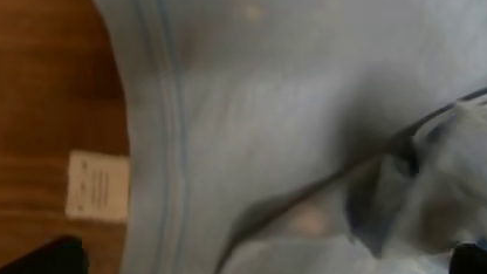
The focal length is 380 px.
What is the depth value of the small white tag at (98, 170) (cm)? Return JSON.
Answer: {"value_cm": 14.6}
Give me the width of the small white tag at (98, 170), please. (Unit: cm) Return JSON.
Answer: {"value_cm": 2.3}
